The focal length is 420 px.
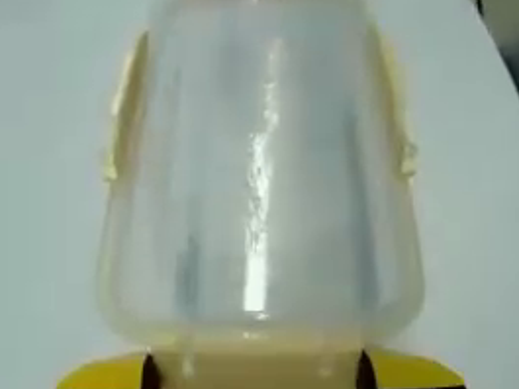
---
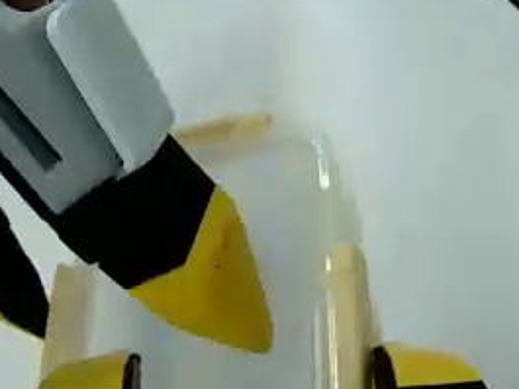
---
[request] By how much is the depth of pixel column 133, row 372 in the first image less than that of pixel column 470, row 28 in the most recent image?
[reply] 14.9 centimetres
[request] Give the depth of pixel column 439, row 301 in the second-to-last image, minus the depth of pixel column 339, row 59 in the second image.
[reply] -3.9 centimetres
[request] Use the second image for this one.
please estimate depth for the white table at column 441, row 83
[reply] 23.1 centimetres
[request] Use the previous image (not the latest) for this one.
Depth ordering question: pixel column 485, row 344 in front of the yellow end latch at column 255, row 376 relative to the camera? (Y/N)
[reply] N
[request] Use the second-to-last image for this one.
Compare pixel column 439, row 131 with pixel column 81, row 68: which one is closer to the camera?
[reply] Pixel column 439, row 131
